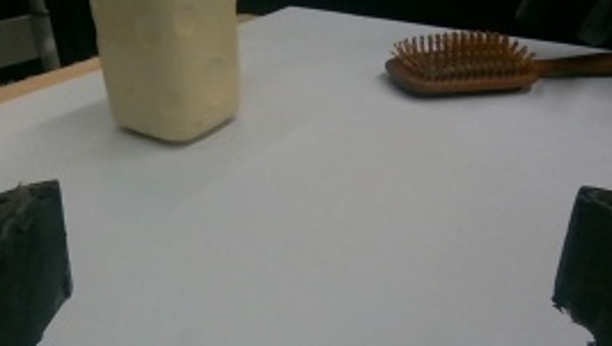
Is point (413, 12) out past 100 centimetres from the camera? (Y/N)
Y
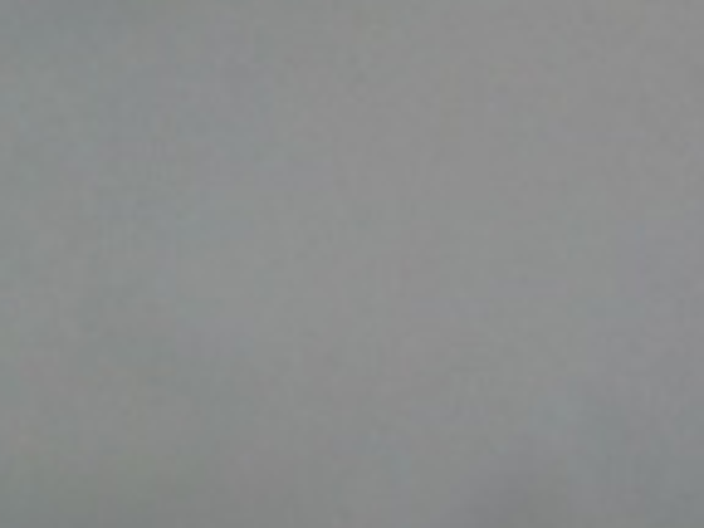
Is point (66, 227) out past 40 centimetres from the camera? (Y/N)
N
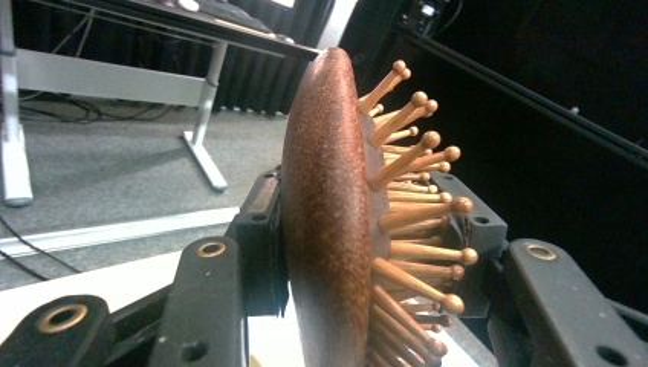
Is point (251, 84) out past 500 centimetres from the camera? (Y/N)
N
